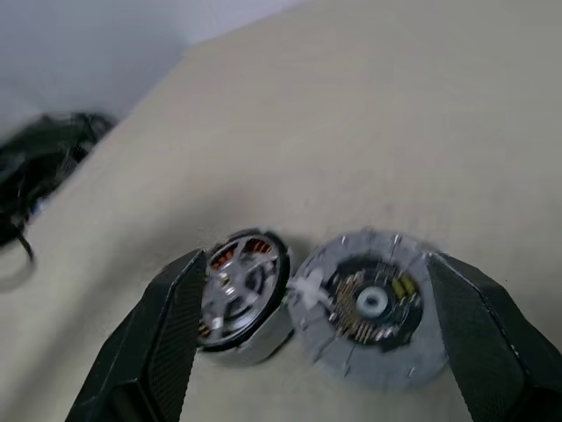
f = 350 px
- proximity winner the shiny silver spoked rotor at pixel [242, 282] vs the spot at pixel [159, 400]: the spot at pixel [159, 400]
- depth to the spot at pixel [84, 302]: 12.5 inches
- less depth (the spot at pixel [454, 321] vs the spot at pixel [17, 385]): the spot at pixel [454, 321]
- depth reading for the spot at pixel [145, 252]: 12.7 inches
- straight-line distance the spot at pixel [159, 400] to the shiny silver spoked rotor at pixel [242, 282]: 5.3 inches
